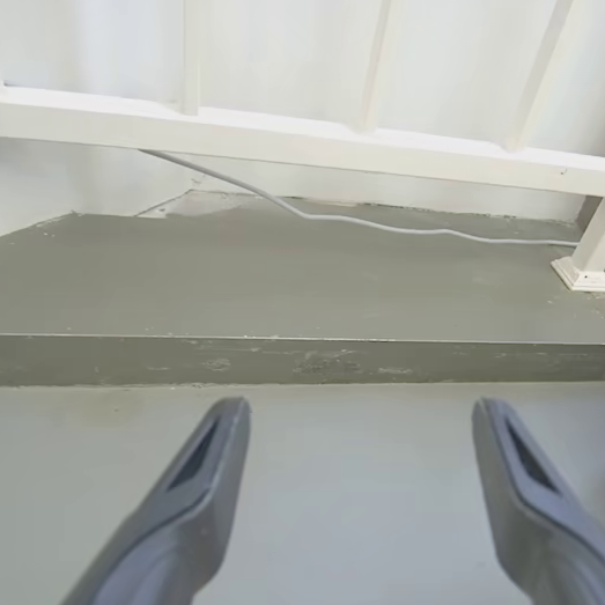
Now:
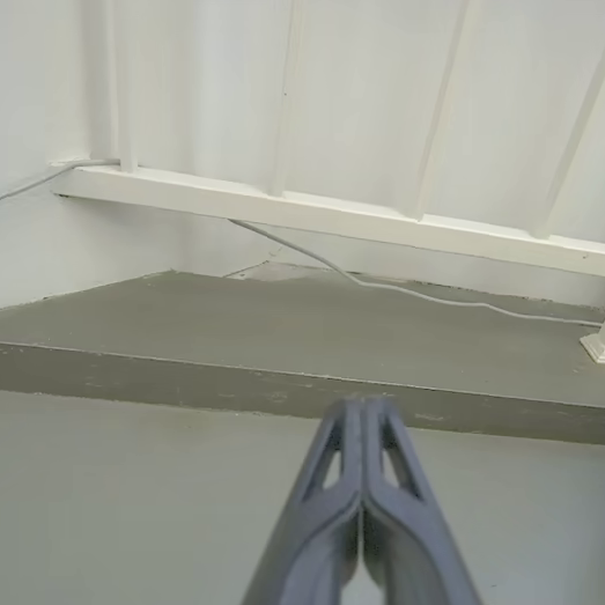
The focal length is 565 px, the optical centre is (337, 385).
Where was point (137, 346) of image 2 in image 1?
[37, 319]
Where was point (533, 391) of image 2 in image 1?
[508, 332]
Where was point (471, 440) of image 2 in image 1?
[442, 391]
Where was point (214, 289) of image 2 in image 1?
[129, 234]
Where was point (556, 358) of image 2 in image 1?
[528, 287]
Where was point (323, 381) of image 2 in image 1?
[270, 342]
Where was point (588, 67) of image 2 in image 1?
out of view
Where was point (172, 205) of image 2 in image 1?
[58, 135]
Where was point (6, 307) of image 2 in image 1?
out of view
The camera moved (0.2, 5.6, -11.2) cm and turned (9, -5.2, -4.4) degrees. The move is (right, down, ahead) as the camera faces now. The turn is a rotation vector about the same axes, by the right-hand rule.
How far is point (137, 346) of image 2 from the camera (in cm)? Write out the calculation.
Same point in image 1: (37, 319)
Lens distortion: small
Without the rotation = (37, 319) rotated by (-9, 5.2, 4.4) degrees = (104, 389)
Shift in y = 389 − 346 = 43 px
Pixels from centre = 389 − 385 = 4 px
Depth = (focal length × move down − pixels from centre × move ahead) / shift = (565 × 5.6 − 4 × (-11.2)) / 43 = (3164 − (-44.8)) / 43 = 3208.8 / 43 = 74.6 cm
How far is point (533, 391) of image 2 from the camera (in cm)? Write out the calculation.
Same point in image 1: (508, 332)
Lens distortion: small
Without the rotation = (508, 332) rotated by (-9, 5.2, 4.4) degrees = (566, 436)
Shift in y = 436 − 391 = 45 px
Pixels from centre = 436 − 385 = 51 px
Depth = (focal length × move down − pixels from centre × move ahead) / shift = (565 × 5.6 − 51 × (-11.2)) / 45 = (3164 − (-571.2)) / 45 = 3735.2 / 45 = 83.0 cm
